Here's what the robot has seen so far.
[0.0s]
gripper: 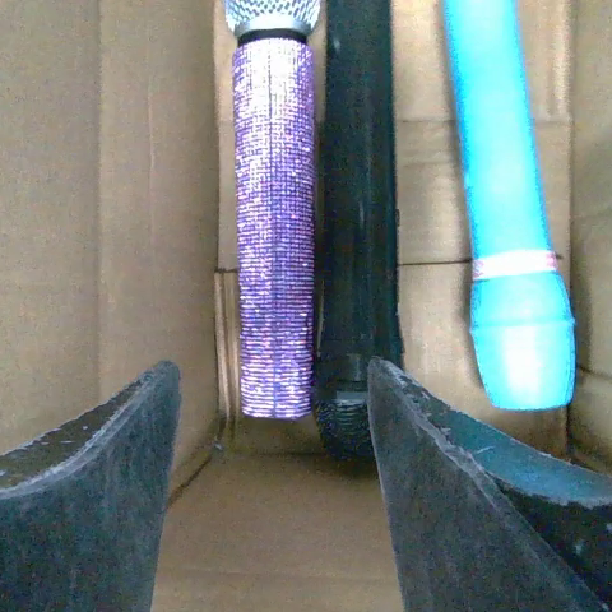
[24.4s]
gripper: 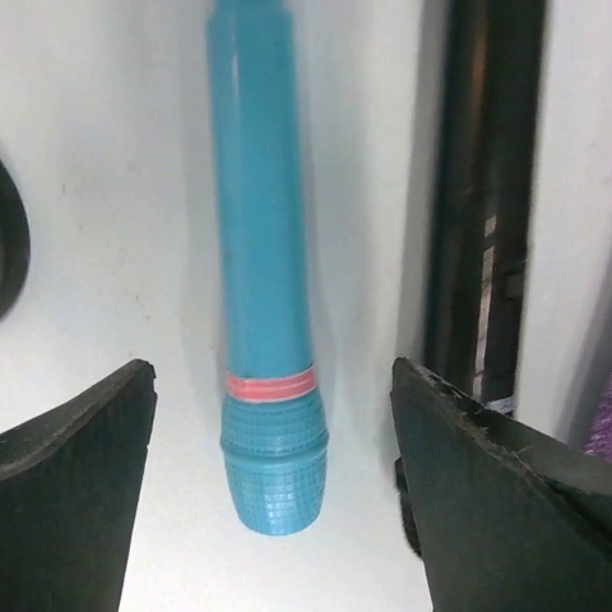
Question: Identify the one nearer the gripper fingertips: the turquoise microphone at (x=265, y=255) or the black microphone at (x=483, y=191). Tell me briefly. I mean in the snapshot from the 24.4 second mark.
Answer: Closest is the turquoise microphone.

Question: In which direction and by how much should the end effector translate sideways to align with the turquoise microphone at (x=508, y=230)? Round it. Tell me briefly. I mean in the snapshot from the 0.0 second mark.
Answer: Best guess: 11 cm to the right.

